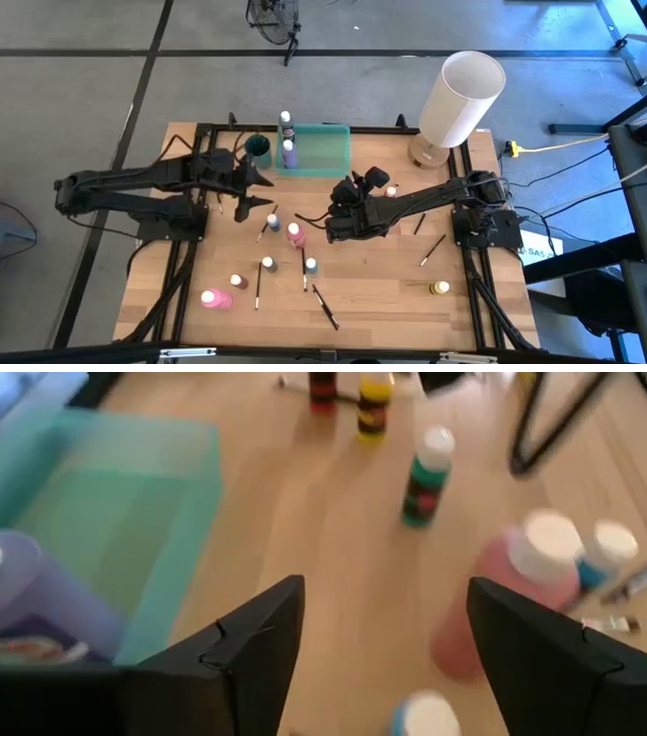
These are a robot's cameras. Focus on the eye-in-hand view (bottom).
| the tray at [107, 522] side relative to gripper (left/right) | Left. |
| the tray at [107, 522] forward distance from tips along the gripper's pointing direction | 244mm. |
